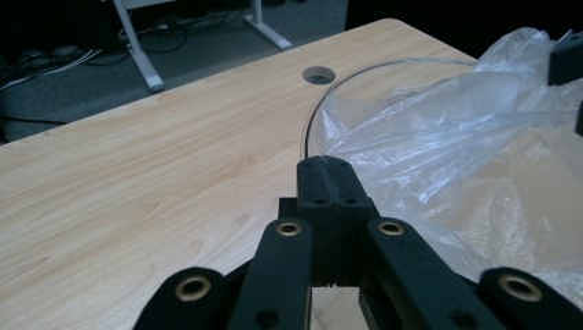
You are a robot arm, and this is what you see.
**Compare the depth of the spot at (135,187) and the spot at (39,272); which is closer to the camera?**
Pretty sure it's the spot at (39,272).

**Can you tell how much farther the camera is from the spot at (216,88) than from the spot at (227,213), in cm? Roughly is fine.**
That's about 13 centimeters.

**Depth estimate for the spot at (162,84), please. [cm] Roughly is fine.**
146 centimeters from the camera.

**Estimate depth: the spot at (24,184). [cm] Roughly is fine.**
That's 31 centimeters.

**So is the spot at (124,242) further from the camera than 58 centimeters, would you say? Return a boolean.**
False

